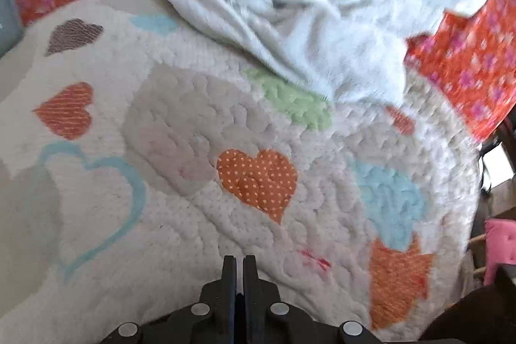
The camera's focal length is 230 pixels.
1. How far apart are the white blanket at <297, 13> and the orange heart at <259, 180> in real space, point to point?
roughly 18.6 cm
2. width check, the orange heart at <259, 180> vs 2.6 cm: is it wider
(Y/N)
Y.
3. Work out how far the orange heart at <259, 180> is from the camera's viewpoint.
The orange heart at <259, 180> sits about 16.5 cm away.
